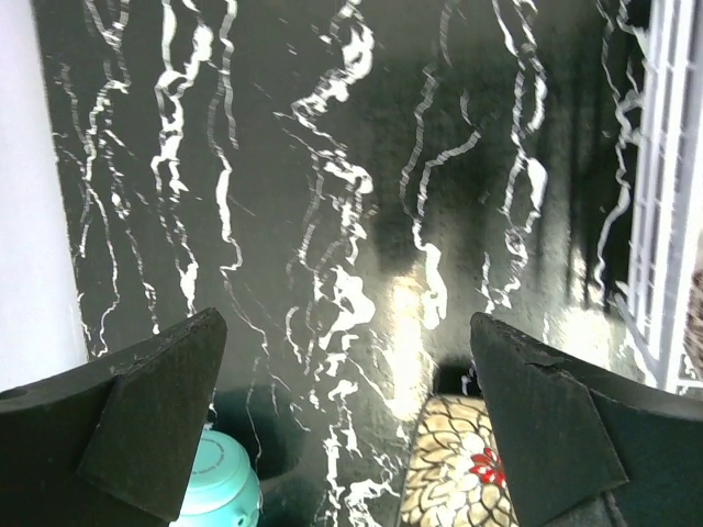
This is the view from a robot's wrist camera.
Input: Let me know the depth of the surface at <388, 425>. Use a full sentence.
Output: Looking through the camera, the surface at <388, 425> is about 289 mm away.
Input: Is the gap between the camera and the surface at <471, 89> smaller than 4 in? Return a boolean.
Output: False
